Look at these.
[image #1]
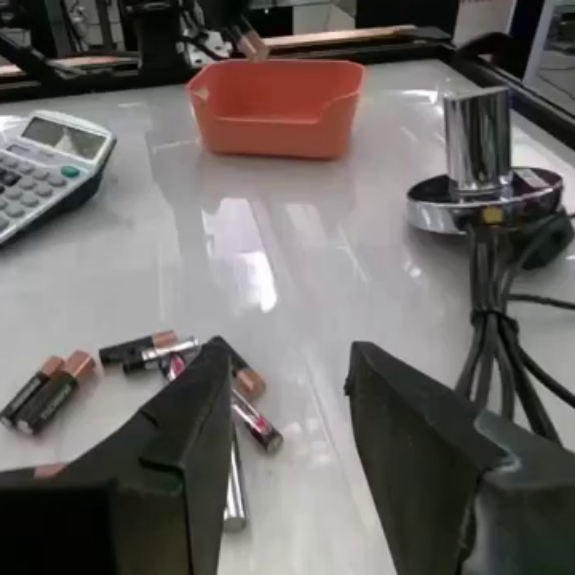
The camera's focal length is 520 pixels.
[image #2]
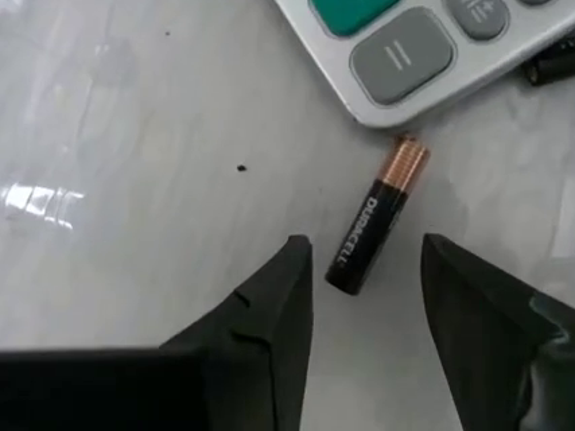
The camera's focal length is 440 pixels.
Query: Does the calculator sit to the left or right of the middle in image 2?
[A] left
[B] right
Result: B
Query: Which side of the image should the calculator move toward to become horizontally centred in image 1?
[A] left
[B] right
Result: B
